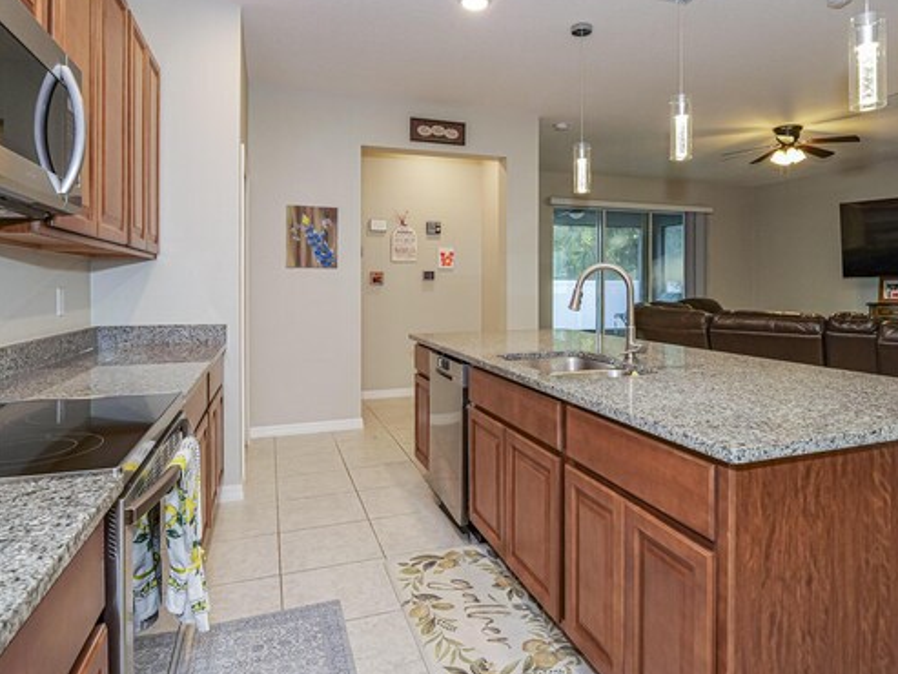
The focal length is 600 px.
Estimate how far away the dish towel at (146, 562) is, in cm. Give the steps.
Edges: (145, 514), (148, 628)
Physical size ≈ 22.5 cm
Size in pixels = √((148 − 145)² + (628 − 514)²) = 114 px
Depth = focal length × physical size / size in pixels = 600 × 22.5 / 114 = 118.4 cm
